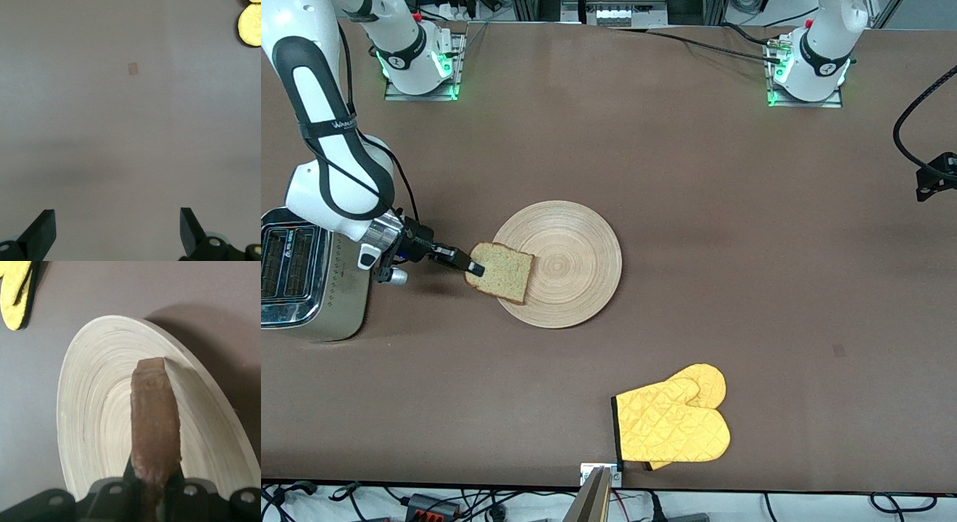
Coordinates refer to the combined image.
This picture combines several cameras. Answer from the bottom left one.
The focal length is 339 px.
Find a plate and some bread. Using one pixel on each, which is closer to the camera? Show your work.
Plate: at (110, 395), depth ~ 35.8 cm
Bread: at (155, 422), depth ~ 14.7 cm
Comparison: 14.7 < 35.8
Answer: bread
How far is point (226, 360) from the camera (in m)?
0.261
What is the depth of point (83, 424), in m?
0.392
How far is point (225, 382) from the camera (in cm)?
26.4
